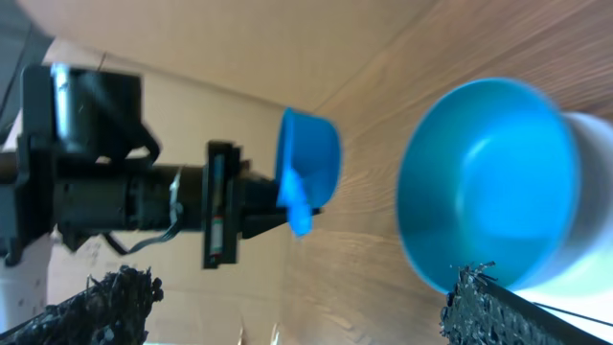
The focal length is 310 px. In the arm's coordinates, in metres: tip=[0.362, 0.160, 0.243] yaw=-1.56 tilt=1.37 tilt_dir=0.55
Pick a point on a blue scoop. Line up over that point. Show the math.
Blue scoop: at (307, 172)
Going straight down, the gripper lands: right of the image
Gap right in the image: about -0.092 m
Gap up in the image: about 0.103 m
Image right, in the arm's axes = (cos(yaw), sin(yaw)) = (cos(-1.56), sin(-1.56)) = (0.011, -1.000)
Image up, in the arm's axes = (-sin(yaw), cos(yaw)) = (1.000, 0.011)
Move = gap right * image right + gap up * image up = -0.092 * (0.011, -1.000) + 0.103 * (1.000, 0.011) = (0.102, 0.093) m
Goal = tip + move = (0.362, 0.160) + (0.102, 0.093) = (0.464, 0.253) m
Length of the move = sqrt(0.102^2 + 0.093^2) = 0.138 m
Already lined up (within 0.02 m)? 0.138 >= 0.02, so no
